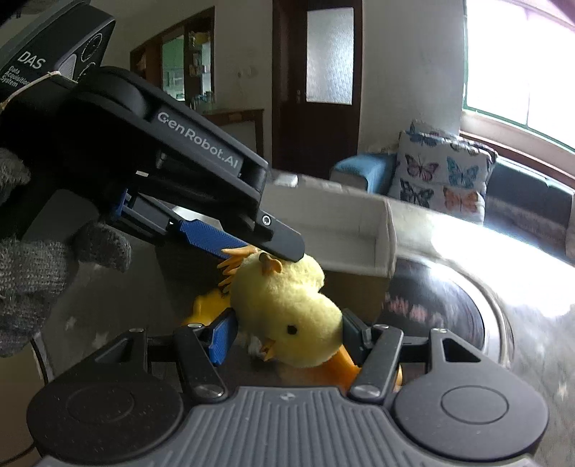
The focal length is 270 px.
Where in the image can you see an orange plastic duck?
(341, 366)

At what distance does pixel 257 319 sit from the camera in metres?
0.125

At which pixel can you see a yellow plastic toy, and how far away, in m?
[207,309], 0.239 m

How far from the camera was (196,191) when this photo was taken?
0.101 meters

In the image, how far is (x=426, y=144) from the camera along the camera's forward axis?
136.0 centimetres

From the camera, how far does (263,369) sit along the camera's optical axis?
22.4 centimetres

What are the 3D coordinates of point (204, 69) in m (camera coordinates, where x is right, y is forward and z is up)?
(-1.033, 2.662, 2.234)

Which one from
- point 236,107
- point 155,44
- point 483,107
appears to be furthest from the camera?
point 155,44

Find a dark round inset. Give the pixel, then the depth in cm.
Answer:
[442, 309], 28.7 cm

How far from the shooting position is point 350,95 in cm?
207.8

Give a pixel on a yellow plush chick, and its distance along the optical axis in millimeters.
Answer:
(288,309), 119 millimeters

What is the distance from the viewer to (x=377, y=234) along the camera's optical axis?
400mm

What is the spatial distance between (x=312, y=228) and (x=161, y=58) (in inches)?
177.73

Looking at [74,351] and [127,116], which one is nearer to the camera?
[127,116]

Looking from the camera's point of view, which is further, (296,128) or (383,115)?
(296,128)

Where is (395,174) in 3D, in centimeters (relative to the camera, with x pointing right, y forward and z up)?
(66.3, 150.2, 45.5)

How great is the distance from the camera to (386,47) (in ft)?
4.742

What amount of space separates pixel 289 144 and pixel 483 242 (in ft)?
7.663

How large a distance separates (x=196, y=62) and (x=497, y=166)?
3.387m

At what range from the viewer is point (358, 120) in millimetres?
1860

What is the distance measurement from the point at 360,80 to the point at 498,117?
135.0 centimetres
